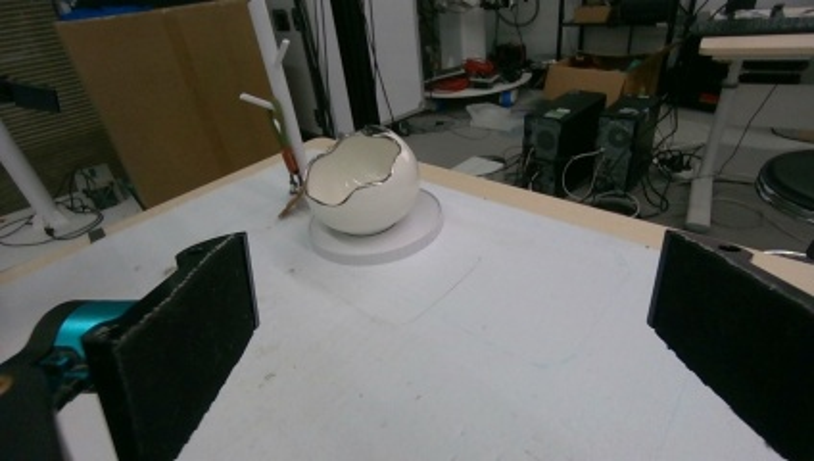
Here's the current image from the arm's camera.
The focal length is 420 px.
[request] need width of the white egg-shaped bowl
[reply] 12.6 cm
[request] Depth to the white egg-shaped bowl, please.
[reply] 43.5 cm
